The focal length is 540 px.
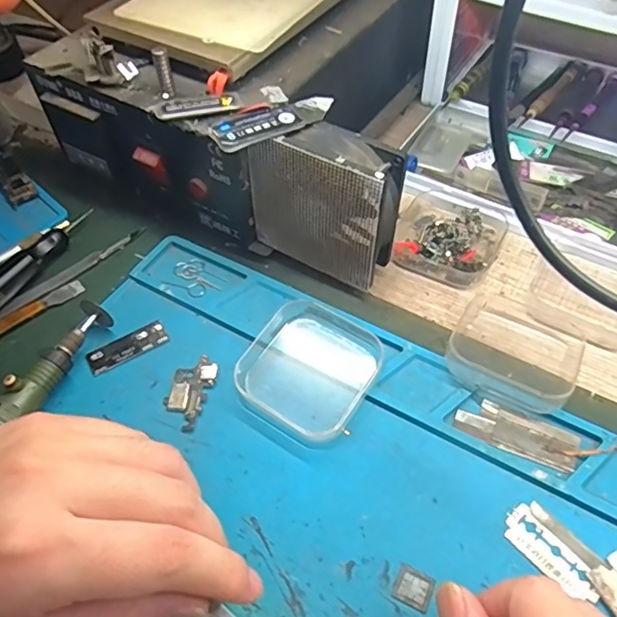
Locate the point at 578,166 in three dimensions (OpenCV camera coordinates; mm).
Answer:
(190, -100, 378)

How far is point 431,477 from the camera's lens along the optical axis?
249 millimetres

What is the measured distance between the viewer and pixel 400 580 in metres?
0.224

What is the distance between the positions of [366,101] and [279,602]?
0.322 meters

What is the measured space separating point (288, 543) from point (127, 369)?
0.417 feet

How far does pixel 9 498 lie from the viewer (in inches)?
6.36

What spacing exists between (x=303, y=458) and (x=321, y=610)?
0.064 m

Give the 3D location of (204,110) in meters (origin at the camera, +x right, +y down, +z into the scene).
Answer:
(-0.055, -0.104, 0.282)

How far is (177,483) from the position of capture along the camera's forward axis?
19.4 cm

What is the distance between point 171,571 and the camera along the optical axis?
0.169 meters

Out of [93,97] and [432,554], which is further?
[93,97]

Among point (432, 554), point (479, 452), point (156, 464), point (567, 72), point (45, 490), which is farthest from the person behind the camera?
point (567, 72)

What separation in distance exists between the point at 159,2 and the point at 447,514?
0.329 metres

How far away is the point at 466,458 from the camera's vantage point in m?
0.253

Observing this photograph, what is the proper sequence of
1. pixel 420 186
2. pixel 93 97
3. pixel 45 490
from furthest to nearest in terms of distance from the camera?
1. pixel 420 186
2. pixel 93 97
3. pixel 45 490

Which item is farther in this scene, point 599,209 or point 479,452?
point 599,209

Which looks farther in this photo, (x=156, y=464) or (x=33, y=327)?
(x=33, y=327)

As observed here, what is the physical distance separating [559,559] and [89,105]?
0.336 meters

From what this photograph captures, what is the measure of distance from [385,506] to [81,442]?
0.435 ft

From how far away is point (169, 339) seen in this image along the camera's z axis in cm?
30.1

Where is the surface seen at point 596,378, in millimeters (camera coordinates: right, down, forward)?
(152, 37, 283)

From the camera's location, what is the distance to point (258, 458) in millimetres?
259

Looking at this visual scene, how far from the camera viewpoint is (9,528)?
0.512 ft
